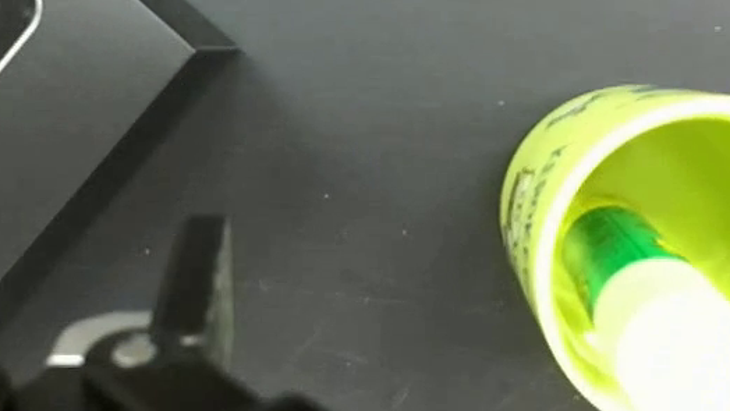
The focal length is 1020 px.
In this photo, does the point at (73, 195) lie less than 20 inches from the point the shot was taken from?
Yep
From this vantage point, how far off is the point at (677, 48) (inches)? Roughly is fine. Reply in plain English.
Along the camera's viewing axis, the point at (677, 48) is 13 inches out.
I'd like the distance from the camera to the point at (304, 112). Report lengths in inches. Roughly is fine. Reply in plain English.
Looking through the camera, the point at (304, 112) is about 14 inches away.
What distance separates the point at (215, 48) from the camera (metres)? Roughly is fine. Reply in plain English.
The z-distance from the camera to the point at (215, 48) is 0.30 metres.
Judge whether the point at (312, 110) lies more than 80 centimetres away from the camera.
Nope
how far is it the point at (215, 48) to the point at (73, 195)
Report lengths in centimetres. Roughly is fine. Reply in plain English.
The estimated distance from the point at (73, 195) to the point at (215, 48) is 6 centimetres.
